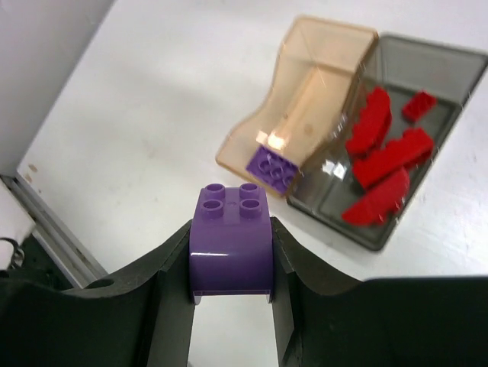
[request] Edge to edge, how wide is the rounded purple lego at (231, 245)? Tell me briefly.
[reply] About 31 millimetres across.
[request] depth of the tan bin at (320, 46)
Tell me briefly.
[reply] The camera is 301 millimetres from the tan bin at (320, 46).
[request] the grey bin at (431, 47) vs the rounded purple lego at (231, 245), which is further away
Tell me briefly.
[reply] The grey bin, I'd say.
